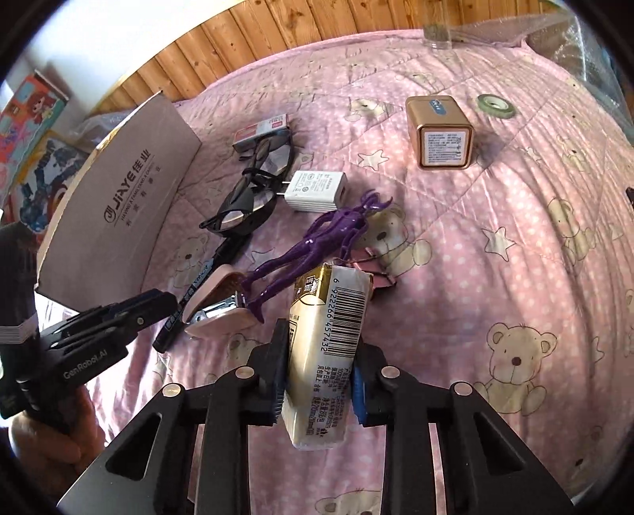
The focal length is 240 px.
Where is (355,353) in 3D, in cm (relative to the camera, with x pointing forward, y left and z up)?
(8.8, -1.6, -3.4)

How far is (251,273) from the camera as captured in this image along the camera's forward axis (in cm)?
17.3

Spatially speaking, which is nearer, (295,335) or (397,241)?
(295,335)

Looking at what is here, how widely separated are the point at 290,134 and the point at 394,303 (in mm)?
193

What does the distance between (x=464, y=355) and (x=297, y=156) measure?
22.4cm

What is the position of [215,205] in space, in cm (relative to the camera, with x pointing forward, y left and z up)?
(23.8, 10.3, 6.0)

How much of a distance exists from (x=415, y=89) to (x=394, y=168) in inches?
6.60

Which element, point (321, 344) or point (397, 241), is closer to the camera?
point (321, 344)

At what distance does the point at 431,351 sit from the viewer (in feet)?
0.395

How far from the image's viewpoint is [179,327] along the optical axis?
0.595 feet

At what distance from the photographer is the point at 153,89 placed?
0.504 meters

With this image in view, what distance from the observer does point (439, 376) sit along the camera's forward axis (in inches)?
4.42

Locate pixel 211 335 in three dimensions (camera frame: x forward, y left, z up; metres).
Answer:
(0.161, 0.074, -0.053)

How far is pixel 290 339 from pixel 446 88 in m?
0.344

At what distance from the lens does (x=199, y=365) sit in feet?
0.529

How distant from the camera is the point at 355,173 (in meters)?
0.197

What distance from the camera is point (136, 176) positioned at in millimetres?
212

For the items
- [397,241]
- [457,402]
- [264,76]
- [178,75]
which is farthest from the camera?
[178,75]

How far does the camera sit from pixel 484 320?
0.116 meters

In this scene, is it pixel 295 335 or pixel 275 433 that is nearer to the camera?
pixel 295 335

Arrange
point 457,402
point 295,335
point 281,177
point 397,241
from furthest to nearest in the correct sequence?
1. point 281,177
2. point 397,241
3. point 295,335
4. point 457,402

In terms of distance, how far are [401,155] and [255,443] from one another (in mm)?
250

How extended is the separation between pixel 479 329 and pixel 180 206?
0.320m
